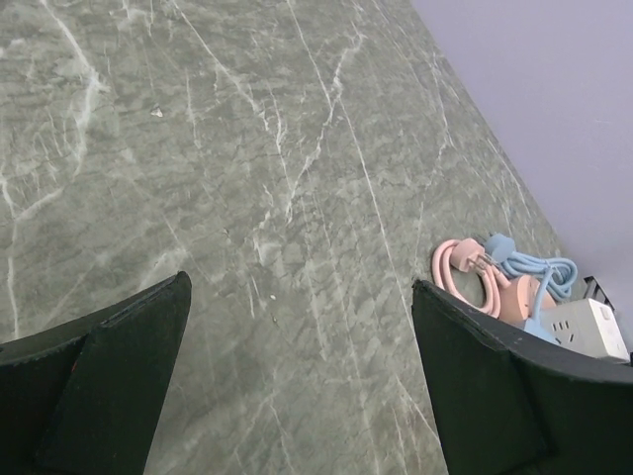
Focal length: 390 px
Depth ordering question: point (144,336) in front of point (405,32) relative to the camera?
Yep.
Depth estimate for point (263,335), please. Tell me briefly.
Relative to the camera, point (263,335) sits at a depth of 26.0 cm.
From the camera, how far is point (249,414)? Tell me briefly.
Measured from the camera, point (249,414) is 23.3 cm away.
